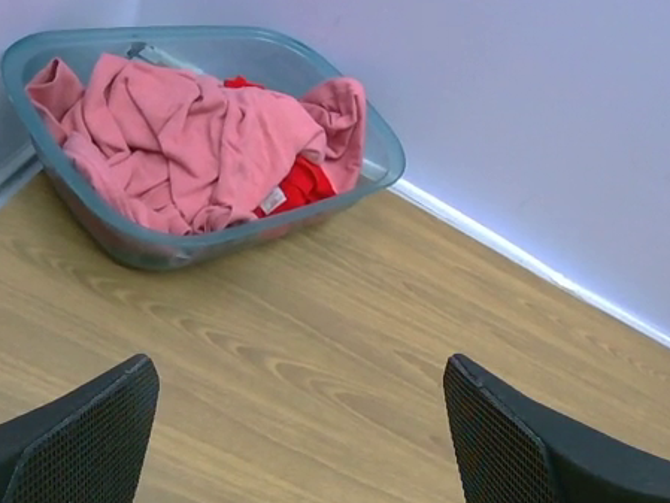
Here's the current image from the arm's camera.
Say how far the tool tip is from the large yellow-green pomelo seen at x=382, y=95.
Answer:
No large yellow-green pomelo visible.
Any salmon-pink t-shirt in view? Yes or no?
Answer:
Yes.
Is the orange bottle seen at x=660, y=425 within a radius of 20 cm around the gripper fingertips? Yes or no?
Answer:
No orange bottle in view.
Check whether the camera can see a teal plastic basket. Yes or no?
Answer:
Yes.
